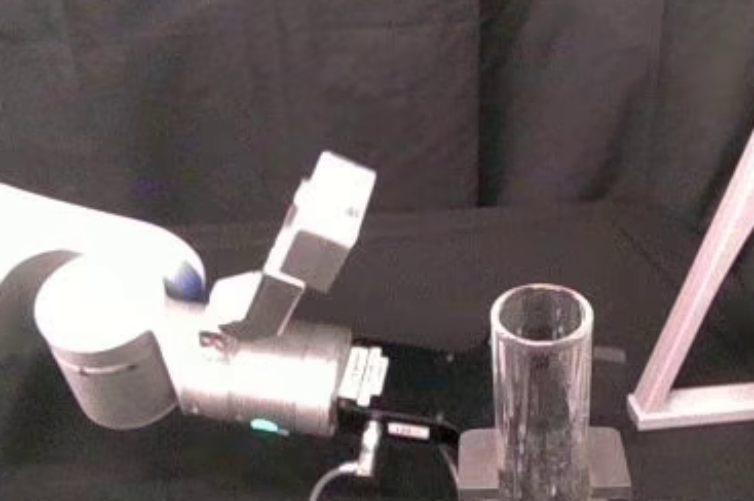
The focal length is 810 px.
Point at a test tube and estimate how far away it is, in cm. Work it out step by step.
Pixel: (543, 323)
Opposite edges: (498, 450), (586, 450)
Size in pixels = 586 - 498 = 88 px
Real size ≈ 1.7 cm
Distance = focal length * real size / size in pixels = 810 * 1.7 / 88 = 15.6 cm
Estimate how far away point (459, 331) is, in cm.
66.7
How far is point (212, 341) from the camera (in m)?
0.39
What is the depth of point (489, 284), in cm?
73.1
